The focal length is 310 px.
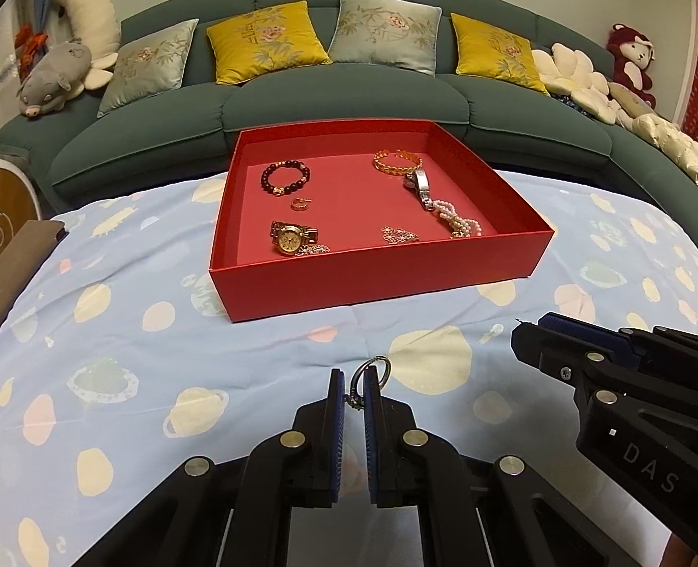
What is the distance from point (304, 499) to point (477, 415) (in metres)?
0.13

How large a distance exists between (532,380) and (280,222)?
0.23 meters

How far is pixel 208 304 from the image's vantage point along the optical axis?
8.16 inches

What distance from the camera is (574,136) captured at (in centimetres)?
79.0

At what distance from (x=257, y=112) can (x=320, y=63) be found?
1.429ft

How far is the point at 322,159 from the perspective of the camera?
357 mm

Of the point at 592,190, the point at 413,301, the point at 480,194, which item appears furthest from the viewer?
the point at 592,190

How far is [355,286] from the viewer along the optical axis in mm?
194

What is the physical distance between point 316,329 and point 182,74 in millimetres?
1224

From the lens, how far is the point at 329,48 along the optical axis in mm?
955

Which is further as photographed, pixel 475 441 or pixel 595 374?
pixel 475 441

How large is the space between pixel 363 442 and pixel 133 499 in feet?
0.46

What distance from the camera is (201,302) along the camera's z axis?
8.22 inches

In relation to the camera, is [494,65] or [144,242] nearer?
[144,242]

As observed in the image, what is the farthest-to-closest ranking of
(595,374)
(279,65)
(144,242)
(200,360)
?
(279,65) > (144,242) > (200,360) > (595,374)

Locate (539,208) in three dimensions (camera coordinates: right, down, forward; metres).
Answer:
(0.222, -0.092, 0.308)

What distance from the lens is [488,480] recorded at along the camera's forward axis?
0.06 m

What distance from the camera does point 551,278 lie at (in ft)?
0.76

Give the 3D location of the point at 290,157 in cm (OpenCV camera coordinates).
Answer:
(-7.2, -15.4, 35.2)

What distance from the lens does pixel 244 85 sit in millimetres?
795

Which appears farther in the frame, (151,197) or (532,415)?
(151,197)

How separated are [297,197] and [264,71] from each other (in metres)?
0.91

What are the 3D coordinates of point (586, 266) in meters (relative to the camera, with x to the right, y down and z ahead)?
(0.238, -0.021, 0.245)
